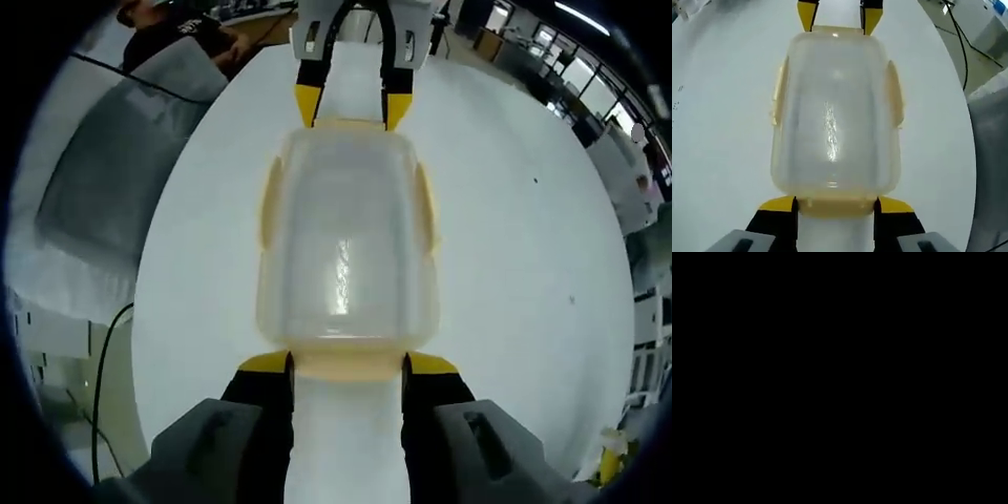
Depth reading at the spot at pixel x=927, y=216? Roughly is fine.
17 cm
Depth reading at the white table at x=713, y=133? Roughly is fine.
19 cm
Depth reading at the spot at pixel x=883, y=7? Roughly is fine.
30 cm
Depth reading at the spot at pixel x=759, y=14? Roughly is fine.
28 cm
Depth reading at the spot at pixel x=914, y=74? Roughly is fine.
24 cm
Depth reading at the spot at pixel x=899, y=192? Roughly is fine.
18 cm
